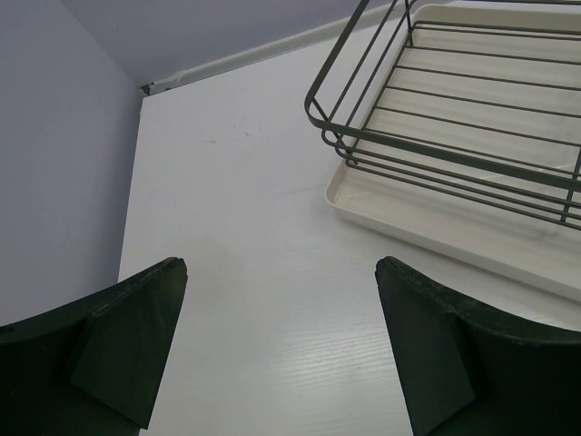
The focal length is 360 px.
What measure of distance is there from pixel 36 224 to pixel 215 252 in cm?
19.6

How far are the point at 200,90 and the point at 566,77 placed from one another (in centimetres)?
46.5

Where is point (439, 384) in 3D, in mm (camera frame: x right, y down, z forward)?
(36, 40, 86)

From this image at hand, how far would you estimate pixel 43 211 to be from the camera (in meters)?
0.396

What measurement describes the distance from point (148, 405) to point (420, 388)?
84 mm

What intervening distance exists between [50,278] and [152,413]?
18.6 centimetres

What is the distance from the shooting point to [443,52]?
40.4 centimetres

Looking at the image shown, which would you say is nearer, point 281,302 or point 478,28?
point 281,302

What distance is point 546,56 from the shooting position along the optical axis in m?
0.366

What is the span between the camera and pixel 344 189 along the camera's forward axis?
376 millimetres

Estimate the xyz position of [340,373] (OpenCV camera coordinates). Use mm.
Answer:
(44, 138, 323)

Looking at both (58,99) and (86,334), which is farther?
(58,99)

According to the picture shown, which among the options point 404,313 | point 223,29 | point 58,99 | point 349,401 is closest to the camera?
point 404,313

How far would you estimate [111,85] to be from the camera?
54.8 centimetres

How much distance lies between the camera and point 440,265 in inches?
13.26

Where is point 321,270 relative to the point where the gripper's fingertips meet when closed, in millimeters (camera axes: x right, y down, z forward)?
(36, 33, 220)

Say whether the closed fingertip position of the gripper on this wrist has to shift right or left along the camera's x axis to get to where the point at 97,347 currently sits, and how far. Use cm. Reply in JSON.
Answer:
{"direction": "left", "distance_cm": 4.1}

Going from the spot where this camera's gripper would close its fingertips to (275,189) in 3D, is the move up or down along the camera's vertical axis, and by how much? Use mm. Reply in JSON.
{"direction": "up", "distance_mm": 57}

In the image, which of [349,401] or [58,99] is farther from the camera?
[58,99]

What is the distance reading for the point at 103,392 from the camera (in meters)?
0.087

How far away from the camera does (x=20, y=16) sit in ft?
1.359

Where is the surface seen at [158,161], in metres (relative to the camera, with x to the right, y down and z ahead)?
(-0.193, -0.089, 0.508)

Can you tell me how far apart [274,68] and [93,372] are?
0.509 m

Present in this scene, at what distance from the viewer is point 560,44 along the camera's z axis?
0.366m

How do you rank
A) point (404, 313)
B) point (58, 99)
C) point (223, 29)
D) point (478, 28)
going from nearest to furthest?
point (404, 313)
point (478, 28)
point (58, 99)
point (223, 29)

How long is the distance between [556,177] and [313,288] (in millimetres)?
226

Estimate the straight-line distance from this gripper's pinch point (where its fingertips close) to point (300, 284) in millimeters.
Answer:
226
